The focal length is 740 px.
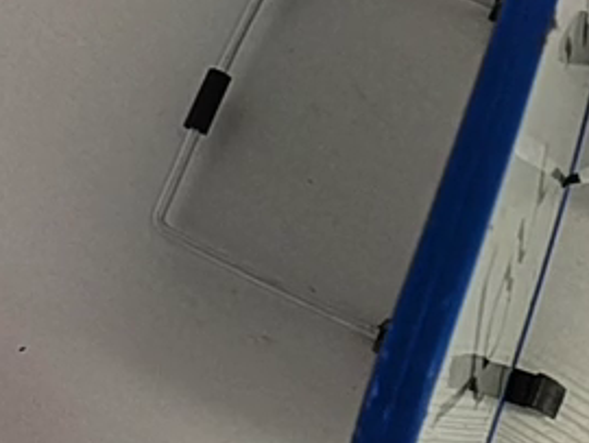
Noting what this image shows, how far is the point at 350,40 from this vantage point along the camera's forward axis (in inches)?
12.61

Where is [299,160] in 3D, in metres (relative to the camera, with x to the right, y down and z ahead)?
(0.002, -0.025, 0.307)

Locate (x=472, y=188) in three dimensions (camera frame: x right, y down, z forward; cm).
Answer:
(1.7, -0.3, 6.8)

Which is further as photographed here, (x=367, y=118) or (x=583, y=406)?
(x=367, y=118)

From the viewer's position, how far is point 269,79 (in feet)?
1.041

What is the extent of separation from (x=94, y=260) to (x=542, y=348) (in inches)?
7.23

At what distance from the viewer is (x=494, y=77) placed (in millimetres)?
71

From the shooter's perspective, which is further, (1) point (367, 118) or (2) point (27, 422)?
(1) point (367, 118)

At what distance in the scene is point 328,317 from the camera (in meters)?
0.289

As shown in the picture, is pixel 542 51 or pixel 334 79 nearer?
pixel 542 51

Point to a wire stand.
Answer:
[208, 101]

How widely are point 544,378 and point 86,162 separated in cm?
20.6

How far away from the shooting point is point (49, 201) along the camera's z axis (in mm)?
307

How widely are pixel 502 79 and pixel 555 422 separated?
23.7cm

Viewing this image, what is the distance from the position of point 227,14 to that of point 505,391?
0.661 ft

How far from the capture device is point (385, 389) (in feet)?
0.214

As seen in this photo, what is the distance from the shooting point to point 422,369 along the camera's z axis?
65 millimetres

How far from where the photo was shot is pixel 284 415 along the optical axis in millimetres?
280
